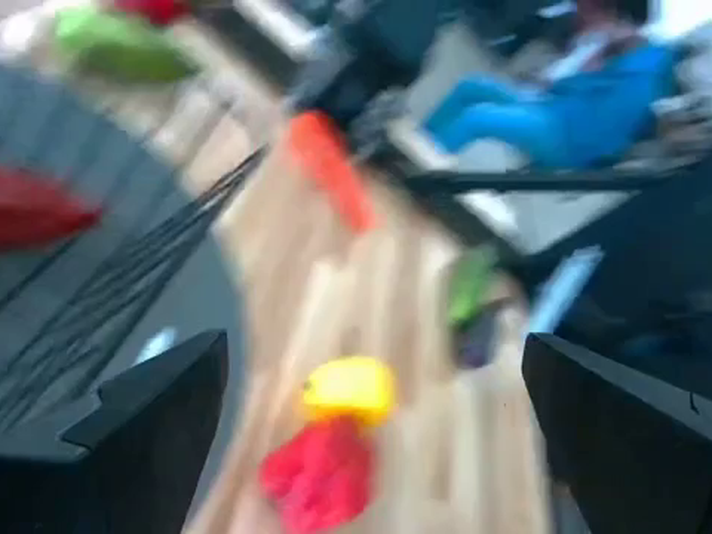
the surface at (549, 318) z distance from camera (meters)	0.648
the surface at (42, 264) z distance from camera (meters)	0.278
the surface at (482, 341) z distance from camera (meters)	0.491
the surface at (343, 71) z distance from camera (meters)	0.562
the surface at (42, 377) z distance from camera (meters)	0.248
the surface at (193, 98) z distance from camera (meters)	0.450
